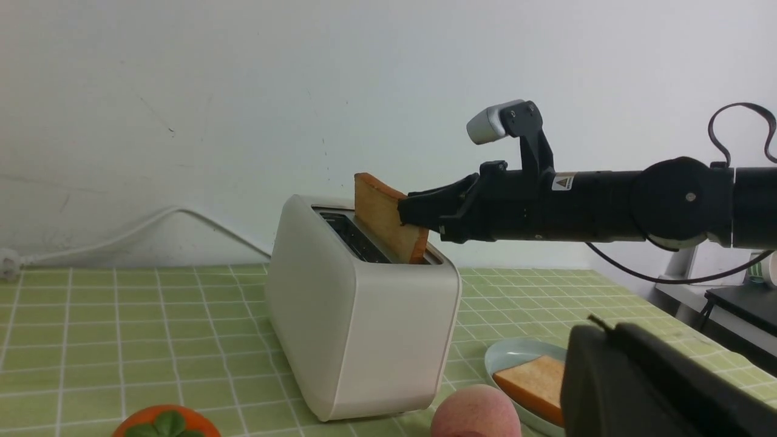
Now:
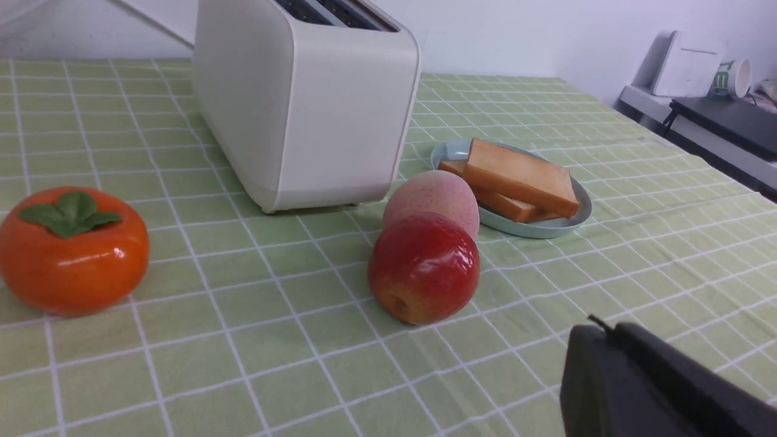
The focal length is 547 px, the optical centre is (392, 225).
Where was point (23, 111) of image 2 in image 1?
[122, 321]
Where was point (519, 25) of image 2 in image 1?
hidden
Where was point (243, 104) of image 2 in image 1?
[308, 321]
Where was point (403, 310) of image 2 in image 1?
out of view
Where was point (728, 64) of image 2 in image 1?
[760, 254]
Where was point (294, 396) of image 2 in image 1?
out of view
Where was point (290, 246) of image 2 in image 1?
out of view
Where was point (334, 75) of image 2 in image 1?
[388, 303]
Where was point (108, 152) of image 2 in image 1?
[189, 360]
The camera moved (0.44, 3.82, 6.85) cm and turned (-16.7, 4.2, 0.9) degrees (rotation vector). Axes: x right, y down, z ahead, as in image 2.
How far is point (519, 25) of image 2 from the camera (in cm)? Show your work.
Same point in image 1: hidden, so can't triangulate
Depth ≈ 94.5 cm
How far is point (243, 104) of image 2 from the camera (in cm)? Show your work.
Same point in image 1: (308, 321)
Lens distortion: small
With the camera's turn undone = (308, 321) rotated by (16.7, -4.2, -0.9) degrees = (267, 162)
Disparity in y = 162 − 104 = 58 px
Pixels from centre = 162 − 225 = -63 px
Depth = (focal length × move down − pixels from centre × move ahead) / disparity = (547 × 3.82 − (-63) × 6.85) / 58 = (2089.54 − (-431.55)) / 58 = 2521.09 / 58 = 43.5 cm
